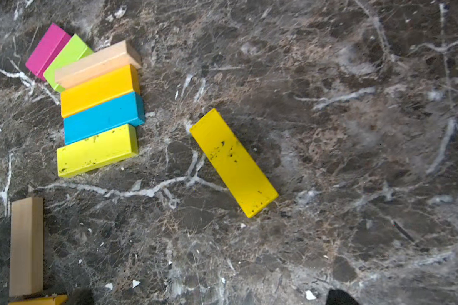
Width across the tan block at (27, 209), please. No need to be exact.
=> Best guess: 3cm.
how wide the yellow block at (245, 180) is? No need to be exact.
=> roughly 3cm
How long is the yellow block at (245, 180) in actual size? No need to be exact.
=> Roughly 9cm.
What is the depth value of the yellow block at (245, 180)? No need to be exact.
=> Roughly 21cm from the viewpoint.
